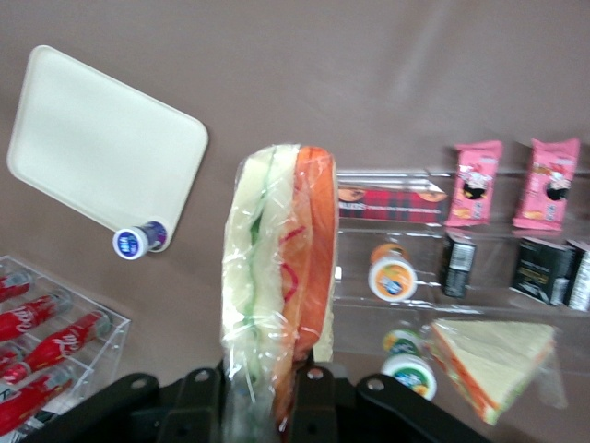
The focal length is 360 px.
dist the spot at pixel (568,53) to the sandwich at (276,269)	58 cm
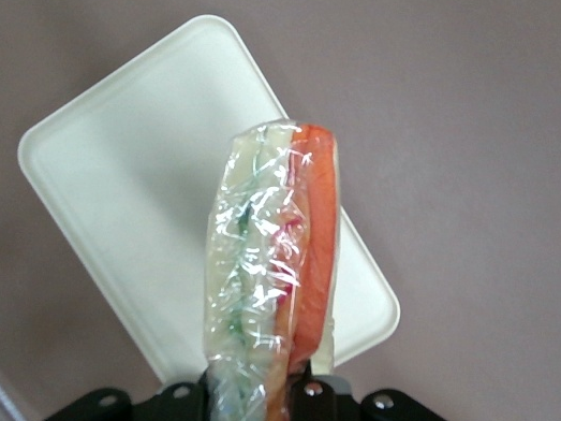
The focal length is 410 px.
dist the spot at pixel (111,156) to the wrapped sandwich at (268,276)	36 cm
